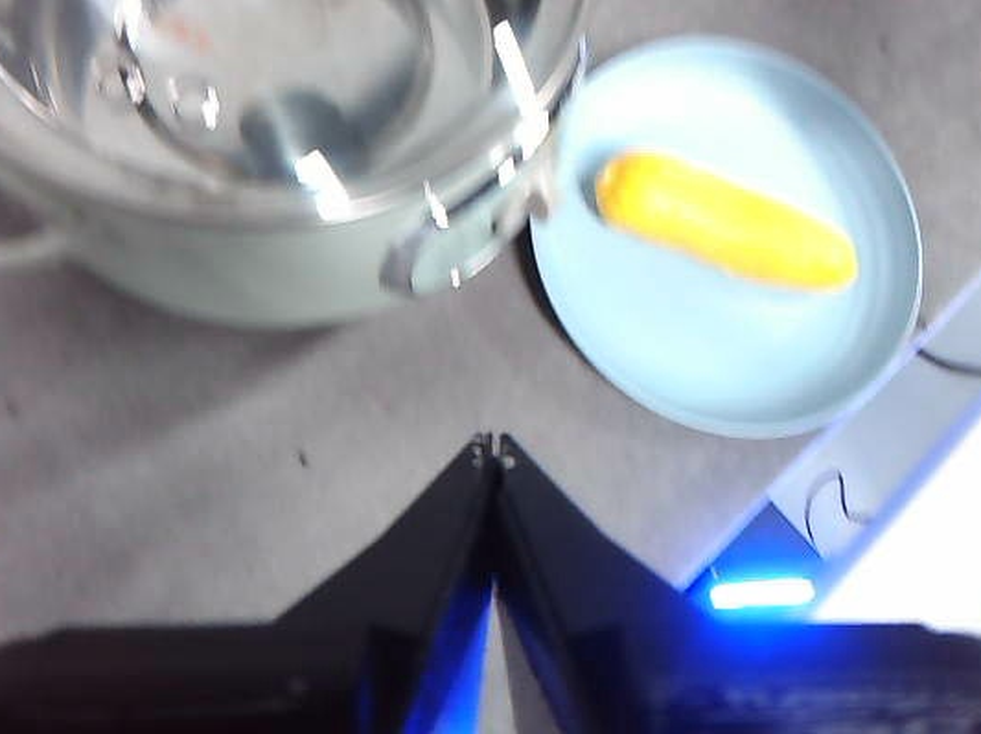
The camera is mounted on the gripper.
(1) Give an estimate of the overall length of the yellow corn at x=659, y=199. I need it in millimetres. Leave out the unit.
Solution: 135
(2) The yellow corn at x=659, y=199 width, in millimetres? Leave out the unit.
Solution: 39
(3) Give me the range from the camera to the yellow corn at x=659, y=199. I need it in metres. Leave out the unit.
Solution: 0.401
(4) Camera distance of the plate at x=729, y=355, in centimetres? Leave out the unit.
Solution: 41.1
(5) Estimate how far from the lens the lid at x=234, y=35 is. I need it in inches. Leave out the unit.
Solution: 15.4
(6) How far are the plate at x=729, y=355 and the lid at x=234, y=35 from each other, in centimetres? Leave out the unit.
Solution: 28.2
